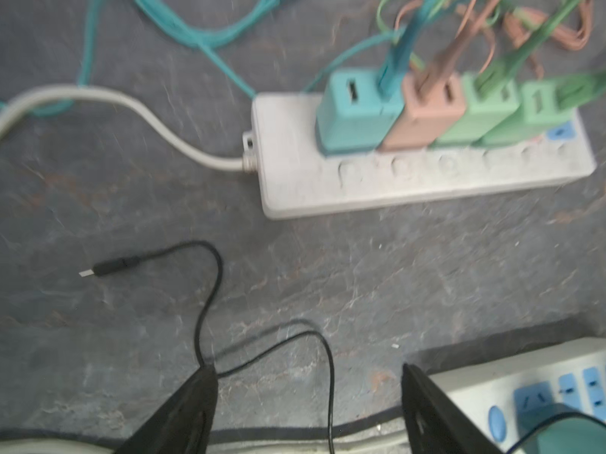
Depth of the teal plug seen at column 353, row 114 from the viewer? 13.3 cm
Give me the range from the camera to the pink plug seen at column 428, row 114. 14.4 cm
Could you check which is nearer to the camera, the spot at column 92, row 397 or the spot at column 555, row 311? the spot at column 92, row 397
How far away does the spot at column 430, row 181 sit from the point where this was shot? 18.9 cm
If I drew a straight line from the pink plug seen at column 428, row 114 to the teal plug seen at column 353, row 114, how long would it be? 4.7 cm
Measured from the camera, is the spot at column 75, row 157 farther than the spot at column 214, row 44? no
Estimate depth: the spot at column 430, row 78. 13.2 cm
